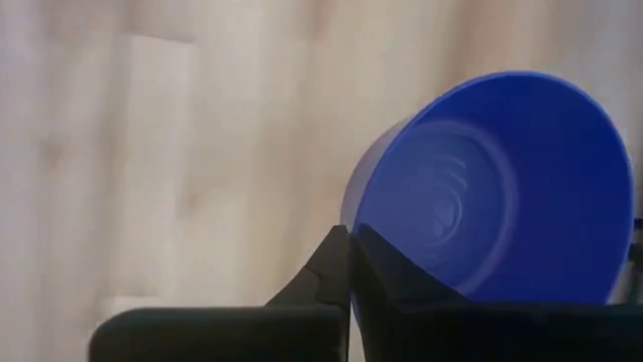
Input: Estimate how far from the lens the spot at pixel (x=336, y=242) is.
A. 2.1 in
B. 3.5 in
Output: B. 3.5 in
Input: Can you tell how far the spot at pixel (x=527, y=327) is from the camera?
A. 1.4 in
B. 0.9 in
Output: A. 1.4 in
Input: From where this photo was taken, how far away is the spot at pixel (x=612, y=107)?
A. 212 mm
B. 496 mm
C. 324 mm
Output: C. 324 mm
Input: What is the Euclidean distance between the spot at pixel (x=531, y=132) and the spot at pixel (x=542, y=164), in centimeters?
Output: 1.7 cm
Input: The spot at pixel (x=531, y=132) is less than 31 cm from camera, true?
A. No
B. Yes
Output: B. Yes
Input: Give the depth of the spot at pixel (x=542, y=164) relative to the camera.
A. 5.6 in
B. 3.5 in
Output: A. 5.6 in
